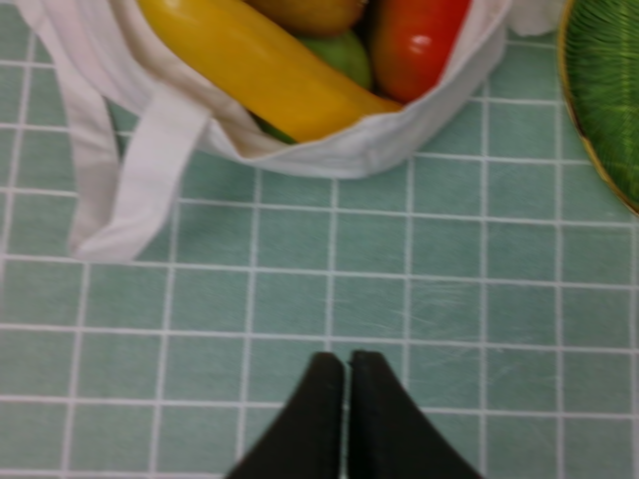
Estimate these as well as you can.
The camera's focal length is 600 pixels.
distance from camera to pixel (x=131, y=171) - 0.257 m
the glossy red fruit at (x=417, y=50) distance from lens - 0.308 m
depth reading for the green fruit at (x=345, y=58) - 0.301 m
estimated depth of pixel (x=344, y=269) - 0.363 m
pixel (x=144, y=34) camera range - 0.253 m
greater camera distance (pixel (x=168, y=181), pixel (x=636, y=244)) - Pixel (x=636, y=244)
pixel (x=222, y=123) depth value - 0.272 m
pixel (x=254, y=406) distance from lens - 0.347 m
